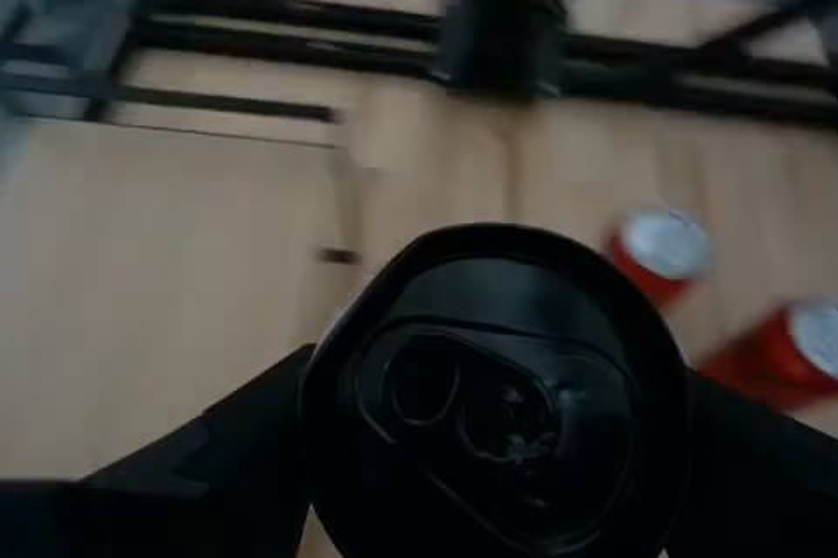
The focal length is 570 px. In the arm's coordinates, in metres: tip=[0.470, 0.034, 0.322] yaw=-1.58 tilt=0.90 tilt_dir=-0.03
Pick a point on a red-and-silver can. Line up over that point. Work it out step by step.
Red-and-silver can: pixel (804, 358)
Spot straight below the gripper: (474, 376)
Gap right in the image ~ 0.217 m
Gap up in the image ~ 0.090 m
Image right, in the arm's axes = (cos(yaw), sin(yaw)) = (cos(-1.58), sin(-1.58)) = (-0.009, -1.000)
Image up, in the arm's axes = (-sin(yaw), cos(yaw)) = (1.000, -0.009)
Move = gap right * image right + gap up * image up = 0.217 * (-0.009, -1.000) + 0.090 * (1.000, -0.009) = (0.088, -0.218) m
Goal = tip + move = (0.470, 0.034) + (0.088, -0.218) = (0.558, -0.184) m
Distance to move = sqrt(0.088**2 + (-0.218)**2) = 0.235 m
Lined up to begin with (within 0.02 m)? 0.235 >= 0.02, so no
